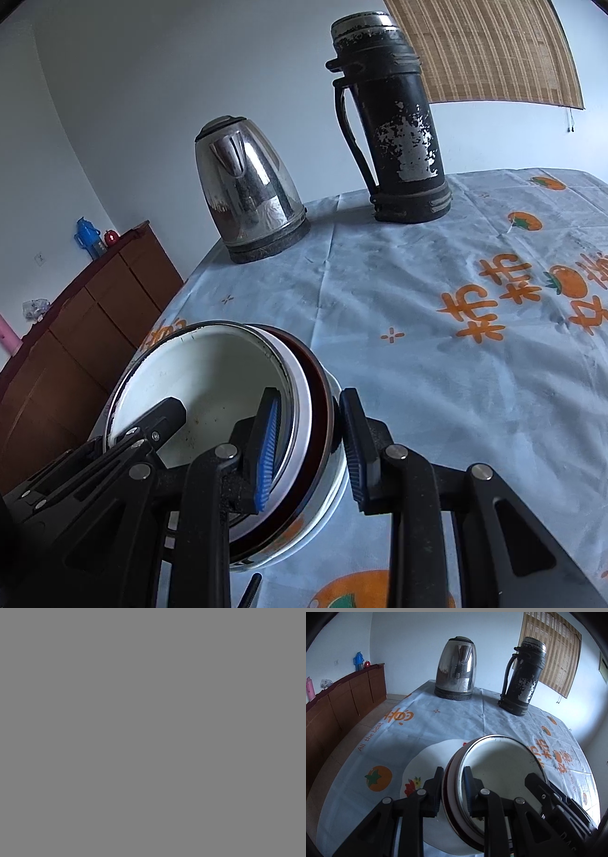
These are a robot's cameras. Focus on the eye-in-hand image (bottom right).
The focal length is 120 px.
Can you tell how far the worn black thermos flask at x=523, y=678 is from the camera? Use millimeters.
313
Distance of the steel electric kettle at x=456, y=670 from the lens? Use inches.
14
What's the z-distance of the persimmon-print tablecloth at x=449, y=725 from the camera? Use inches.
12
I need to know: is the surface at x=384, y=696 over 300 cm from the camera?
No.
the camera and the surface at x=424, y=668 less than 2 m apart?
Yes.
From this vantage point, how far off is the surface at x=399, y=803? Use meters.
0.07
